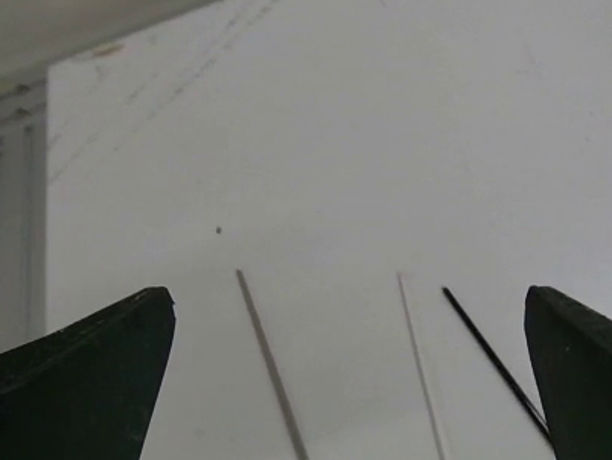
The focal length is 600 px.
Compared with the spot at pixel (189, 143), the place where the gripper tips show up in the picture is lower.
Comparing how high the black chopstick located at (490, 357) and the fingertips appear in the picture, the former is lower.
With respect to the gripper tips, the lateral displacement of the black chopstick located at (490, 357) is 7.5 cm to the right.
